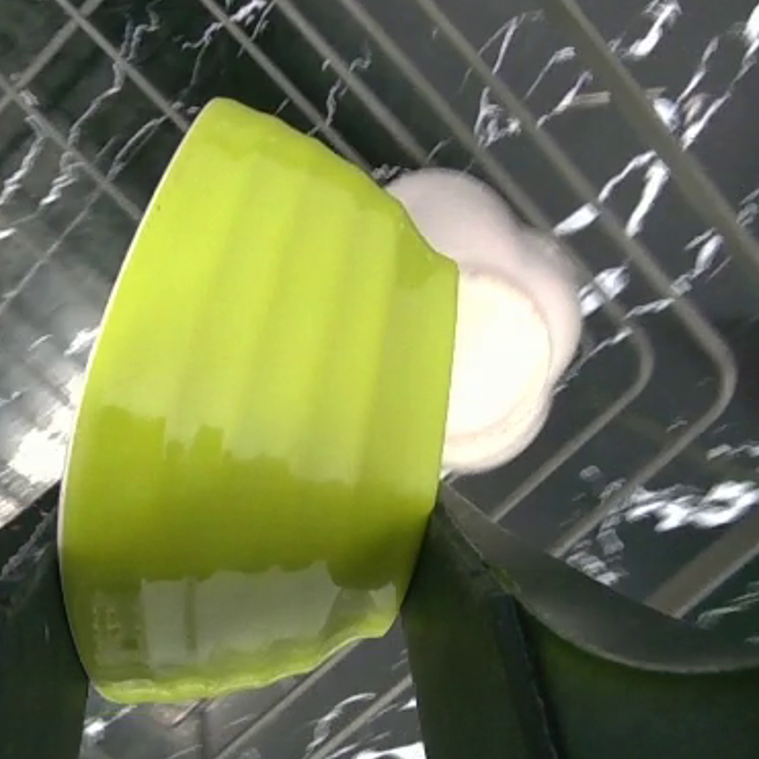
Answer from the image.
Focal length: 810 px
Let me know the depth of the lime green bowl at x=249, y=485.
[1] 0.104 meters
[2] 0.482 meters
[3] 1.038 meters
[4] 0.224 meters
1
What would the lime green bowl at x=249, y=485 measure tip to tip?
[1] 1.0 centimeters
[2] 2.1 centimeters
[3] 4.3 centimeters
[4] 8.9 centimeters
4
